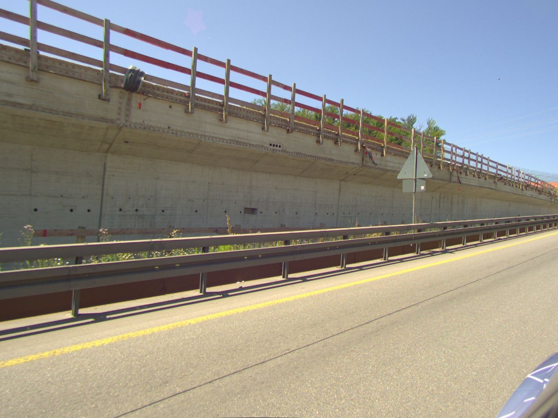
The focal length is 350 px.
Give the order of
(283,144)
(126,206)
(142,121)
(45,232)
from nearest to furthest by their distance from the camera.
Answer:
(45,232) < (142,121) < (126,206) < (283,144)

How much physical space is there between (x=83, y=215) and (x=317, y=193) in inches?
355

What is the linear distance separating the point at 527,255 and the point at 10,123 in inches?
560

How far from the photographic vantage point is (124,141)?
8.61 metres

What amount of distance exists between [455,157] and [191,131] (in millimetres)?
18053

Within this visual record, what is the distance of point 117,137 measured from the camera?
27.5 ft

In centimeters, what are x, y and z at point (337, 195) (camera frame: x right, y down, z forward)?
(259, -60, 1555)

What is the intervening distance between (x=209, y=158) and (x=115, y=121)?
3.19 meters

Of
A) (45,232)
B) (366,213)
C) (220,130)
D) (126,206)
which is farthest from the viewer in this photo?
(366,213)

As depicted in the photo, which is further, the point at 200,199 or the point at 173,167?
the point at 200,199

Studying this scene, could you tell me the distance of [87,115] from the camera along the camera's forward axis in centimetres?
753

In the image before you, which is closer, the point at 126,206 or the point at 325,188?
the point at 126,206

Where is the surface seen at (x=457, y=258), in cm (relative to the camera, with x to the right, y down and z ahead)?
(505, 136, 1012)

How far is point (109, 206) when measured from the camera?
8.93 metres

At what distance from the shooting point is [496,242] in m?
14.6

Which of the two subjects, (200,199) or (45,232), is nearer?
(45,232)

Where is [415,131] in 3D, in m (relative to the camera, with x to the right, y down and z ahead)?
(6.85, -3.74, 17.80)

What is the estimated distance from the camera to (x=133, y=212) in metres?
9.35

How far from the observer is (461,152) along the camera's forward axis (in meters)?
22.5

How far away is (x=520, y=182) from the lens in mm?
34267

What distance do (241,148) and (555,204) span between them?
68.4 m

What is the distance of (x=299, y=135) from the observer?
12214 mm

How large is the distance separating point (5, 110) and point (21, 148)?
46.0 inches
